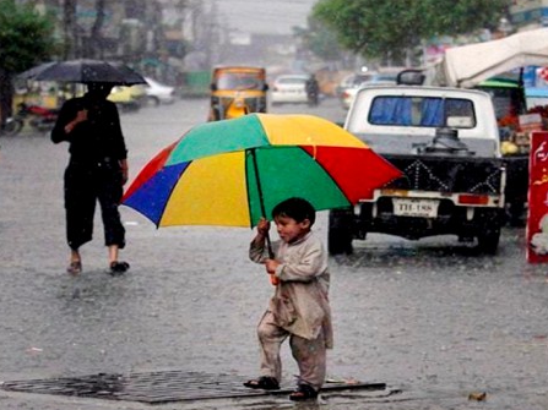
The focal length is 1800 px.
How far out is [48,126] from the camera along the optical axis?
5500cm

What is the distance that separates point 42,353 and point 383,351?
6.88ft

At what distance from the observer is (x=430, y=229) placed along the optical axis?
17.2m

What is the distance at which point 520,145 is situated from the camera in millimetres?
22721

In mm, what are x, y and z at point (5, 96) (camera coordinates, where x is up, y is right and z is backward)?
(3379, -8314, -55633)

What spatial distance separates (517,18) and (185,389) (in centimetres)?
5533

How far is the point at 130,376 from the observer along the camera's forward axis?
10.0m

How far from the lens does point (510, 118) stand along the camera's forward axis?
2562cm

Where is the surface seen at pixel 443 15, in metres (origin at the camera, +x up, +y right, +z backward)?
(7.17, 6.38, -68.04)

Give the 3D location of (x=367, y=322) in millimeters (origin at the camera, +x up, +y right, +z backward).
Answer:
(-818, 647, -12519)

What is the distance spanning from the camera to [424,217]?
1709cm

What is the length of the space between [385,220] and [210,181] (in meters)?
7.96

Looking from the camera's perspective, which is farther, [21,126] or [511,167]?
[21,126]

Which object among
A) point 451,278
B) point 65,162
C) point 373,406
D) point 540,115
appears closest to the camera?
point 373,406

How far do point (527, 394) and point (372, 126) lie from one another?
975cm

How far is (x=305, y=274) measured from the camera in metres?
8.93

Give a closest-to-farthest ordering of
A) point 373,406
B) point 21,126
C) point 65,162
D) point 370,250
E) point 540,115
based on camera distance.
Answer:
point 373,406 → point 370,250 → point 540,115 → point 65,162 → point 21,126

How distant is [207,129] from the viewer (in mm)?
9191

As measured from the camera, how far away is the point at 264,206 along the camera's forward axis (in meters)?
9.22

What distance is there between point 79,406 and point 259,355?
233cm

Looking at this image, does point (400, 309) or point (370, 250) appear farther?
point (370, 250)

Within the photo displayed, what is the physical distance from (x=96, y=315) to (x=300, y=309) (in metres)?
3.95

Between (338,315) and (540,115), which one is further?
(540,115)
